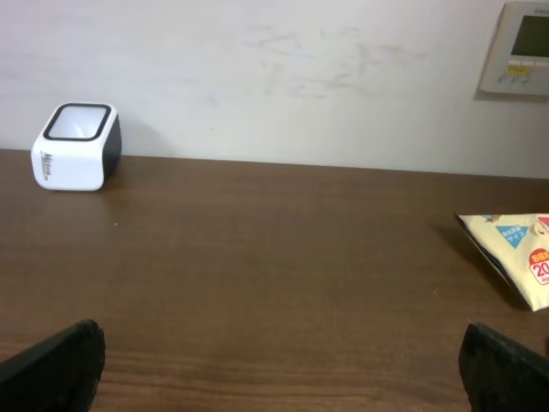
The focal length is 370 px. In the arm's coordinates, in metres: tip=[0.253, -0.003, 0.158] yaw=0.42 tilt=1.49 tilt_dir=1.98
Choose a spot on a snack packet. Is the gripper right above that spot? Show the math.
Snack packet: at (547, 246)
Spot straight below the gripper: below the image
Offset right in the image ≈ 0.288 m
Offset up in the image ≈ 0.253 m
Image right, in the arm's axes = (cos(yaw), sin(yaw)) = (cos(0.42), sin(0.42)) = (0.913, 0.408)
Image up, in the arm's axes = (-sin(yaw), cos(yaw)) = (-0.408, 0.913)
Move = offset right · image right + offset up · image up = 0.288 · (0.913, 0.408) + 0.253 · (-0.408, 0.913) = (0.160, 0.348) m
Target = tip + move = (0.253, -0.003) + (0.160, 0.348) = (0.413, 0.345) m
Distance to move = √(0.160² + 0.348²) = 0.383 m
Lined up (within 0.02 m)? 0.383 ≥ 0.02, so no
